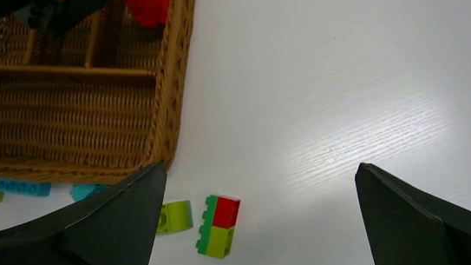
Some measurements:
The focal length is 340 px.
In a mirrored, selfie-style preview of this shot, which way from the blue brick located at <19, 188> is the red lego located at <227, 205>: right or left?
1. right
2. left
2.
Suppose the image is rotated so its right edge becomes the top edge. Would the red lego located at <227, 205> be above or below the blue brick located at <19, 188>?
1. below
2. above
2.
